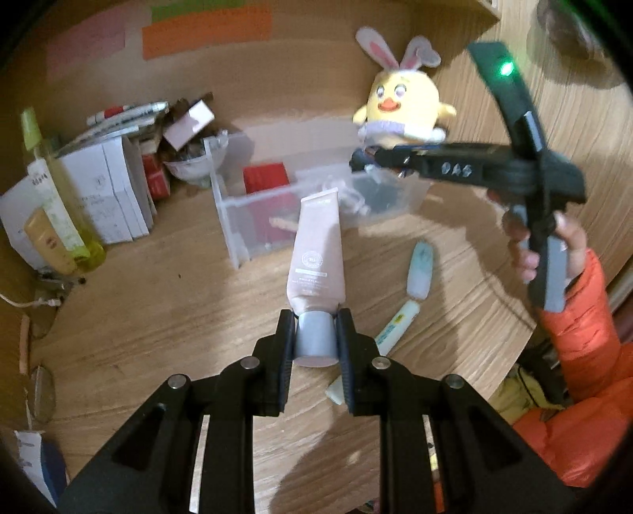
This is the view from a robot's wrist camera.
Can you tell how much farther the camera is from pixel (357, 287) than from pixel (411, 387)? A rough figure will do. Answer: 6 in
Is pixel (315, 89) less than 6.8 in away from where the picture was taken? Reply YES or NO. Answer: NO
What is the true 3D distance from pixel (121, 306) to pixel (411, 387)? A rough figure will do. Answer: 10 in
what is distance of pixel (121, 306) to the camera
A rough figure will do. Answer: 7 in
